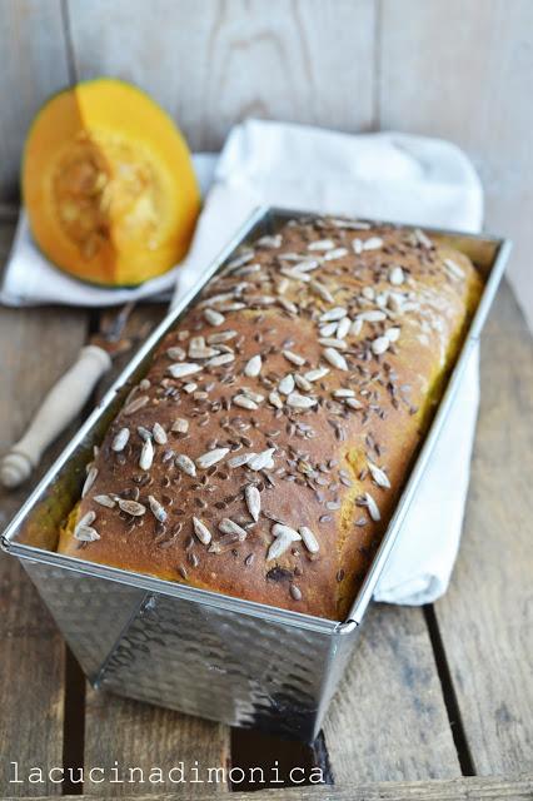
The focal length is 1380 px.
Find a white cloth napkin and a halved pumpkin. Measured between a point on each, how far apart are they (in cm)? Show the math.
White cloth napkin: at (373, 195), depth ≈ 86.6 cm
Halved pumpkin: at (108, 183), depth ≈ 81.8 cm
Gap across the image ≈ 16.1 cm
Depth gap = 86.6 − 81.8 = 4.8 cm
Total distance = √(gap across the image² + depth gap²) = √(16.1² + 4.8²) = 16.8 cm
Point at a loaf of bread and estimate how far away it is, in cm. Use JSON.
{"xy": [280, 417], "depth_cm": 63.3}
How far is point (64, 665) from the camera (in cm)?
65.9
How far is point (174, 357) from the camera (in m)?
0.669
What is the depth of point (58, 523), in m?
0.622
